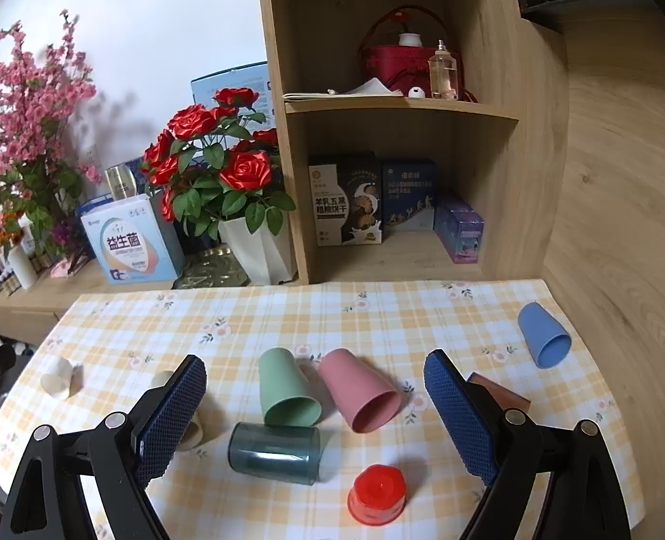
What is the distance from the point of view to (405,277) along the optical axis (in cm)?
65.5

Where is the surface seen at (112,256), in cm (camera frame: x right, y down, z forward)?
(-62.2, -4.5, 67.3)

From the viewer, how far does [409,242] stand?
0.787 m

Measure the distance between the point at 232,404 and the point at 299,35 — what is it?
845 mm

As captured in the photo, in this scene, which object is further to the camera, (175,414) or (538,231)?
(538,231)

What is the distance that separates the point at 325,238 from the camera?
78.2 cm

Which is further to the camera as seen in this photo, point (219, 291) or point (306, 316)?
point (219, 291)

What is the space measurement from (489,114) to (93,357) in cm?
88.0

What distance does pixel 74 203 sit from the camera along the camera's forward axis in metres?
0.809

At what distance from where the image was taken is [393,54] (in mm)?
524

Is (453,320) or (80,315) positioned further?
(80,315)

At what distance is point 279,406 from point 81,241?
1070mm

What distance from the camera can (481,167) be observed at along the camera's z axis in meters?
0.600

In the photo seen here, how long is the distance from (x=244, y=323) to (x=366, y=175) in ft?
1.445

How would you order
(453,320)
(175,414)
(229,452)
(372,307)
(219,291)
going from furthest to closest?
(219,291)
(372,307)
(453,320)
(229,452)
(175,414)

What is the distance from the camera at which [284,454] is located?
0.256 m

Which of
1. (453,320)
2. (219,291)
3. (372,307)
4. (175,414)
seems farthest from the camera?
(219,291)

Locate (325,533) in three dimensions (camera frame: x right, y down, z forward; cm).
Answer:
(-0.1, 28.0, 22.3)

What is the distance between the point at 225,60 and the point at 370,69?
42.1cm

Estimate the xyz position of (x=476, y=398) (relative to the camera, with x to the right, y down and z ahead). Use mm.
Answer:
(46, 40, 79)

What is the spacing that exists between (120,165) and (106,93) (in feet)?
1.191

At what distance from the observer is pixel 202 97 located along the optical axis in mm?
644

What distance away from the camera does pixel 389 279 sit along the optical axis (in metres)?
0.654
